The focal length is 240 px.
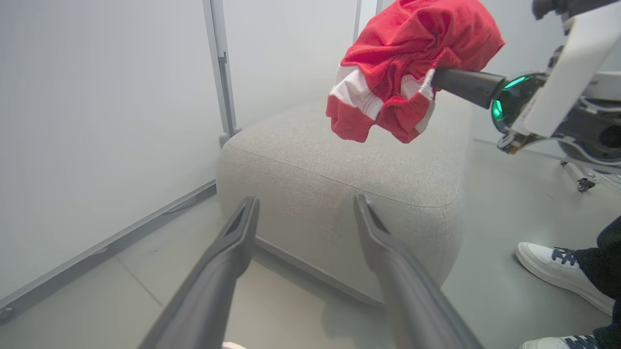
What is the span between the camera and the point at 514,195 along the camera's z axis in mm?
922

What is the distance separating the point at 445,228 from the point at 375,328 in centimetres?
29.9

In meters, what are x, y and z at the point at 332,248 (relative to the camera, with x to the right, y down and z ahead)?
(0.044, 0.150, 0.445)

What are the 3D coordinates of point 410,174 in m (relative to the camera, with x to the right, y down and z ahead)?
(0.173, 0.010, 0.403)

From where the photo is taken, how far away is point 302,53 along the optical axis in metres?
1.128

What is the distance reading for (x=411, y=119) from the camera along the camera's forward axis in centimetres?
21.1

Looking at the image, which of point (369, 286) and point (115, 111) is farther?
point (115, 111)

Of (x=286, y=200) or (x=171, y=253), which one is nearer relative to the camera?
(x=286, y=200)

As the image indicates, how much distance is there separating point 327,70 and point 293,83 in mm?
351

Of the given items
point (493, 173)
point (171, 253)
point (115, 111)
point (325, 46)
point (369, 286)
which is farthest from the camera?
point (325, 46)

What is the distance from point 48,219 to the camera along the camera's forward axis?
0.485 metres

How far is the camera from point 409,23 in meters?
0.182

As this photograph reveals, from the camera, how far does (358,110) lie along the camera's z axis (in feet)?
0.720

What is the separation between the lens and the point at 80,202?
53.2 cm

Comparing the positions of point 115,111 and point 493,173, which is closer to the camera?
point 115,111

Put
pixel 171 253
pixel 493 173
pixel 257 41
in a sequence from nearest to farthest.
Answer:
pixel 171 253 < pixel 257 41 < pixel 493 173

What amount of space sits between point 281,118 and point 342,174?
0.907 feet

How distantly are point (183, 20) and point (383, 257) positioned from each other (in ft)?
2.547

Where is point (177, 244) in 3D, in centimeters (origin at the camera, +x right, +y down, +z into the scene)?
(-38.5, 22.4, 68.9)

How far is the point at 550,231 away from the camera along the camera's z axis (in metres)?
0.750

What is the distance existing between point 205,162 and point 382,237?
845 millimetres

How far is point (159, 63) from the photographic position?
1.959 ft

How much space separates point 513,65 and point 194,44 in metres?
1.292
